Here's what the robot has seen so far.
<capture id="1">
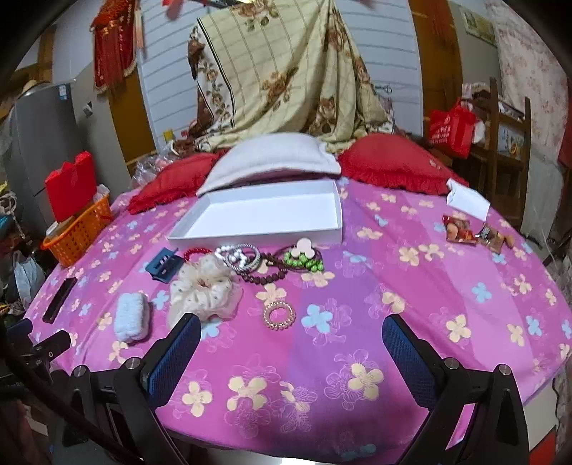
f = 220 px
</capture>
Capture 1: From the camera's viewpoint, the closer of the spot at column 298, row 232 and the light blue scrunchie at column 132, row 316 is the light blue scrunchie at column 132, row 316.
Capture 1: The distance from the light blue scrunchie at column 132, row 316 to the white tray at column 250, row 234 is 23.1 cm.
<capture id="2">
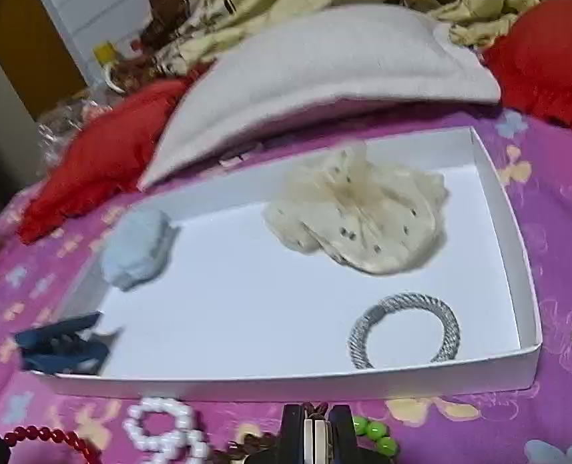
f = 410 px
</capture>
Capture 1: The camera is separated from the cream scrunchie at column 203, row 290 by 27.9 cm.
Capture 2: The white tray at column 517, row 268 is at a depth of 18.9 cm.
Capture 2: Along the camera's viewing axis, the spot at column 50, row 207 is 60.4 cm out.
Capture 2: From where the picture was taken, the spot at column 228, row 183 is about 37.5 cm away.
